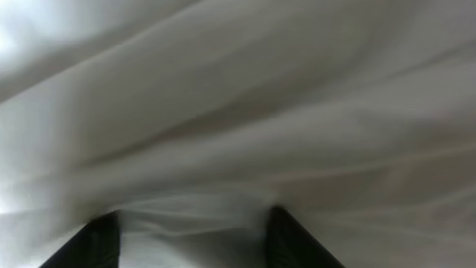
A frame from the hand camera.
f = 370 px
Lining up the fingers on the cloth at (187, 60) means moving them 0.1 centimetres left and 4.2 centimetres up.
